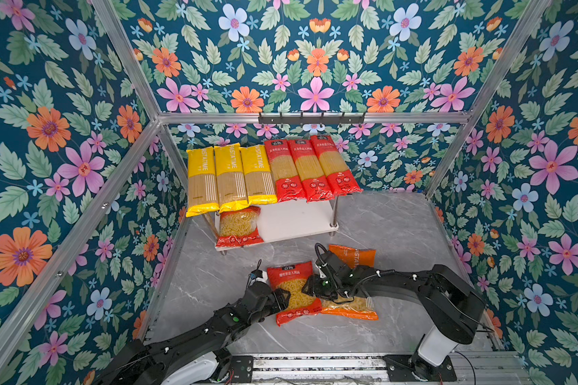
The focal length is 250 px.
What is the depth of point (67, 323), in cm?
61.6
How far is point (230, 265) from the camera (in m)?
0.985
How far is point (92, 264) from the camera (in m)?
0.696
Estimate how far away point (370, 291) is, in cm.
62.5
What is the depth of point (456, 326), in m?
0.457
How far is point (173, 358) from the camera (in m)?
0.473
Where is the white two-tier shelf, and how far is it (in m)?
(279, 221), 1.024 m
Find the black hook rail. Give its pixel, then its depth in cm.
(280, 120), 93.6 cm
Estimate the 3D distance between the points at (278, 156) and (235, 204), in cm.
22.5
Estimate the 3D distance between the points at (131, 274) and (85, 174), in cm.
36.3
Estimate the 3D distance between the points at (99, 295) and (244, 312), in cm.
43.9
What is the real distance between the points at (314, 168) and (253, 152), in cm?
22.2
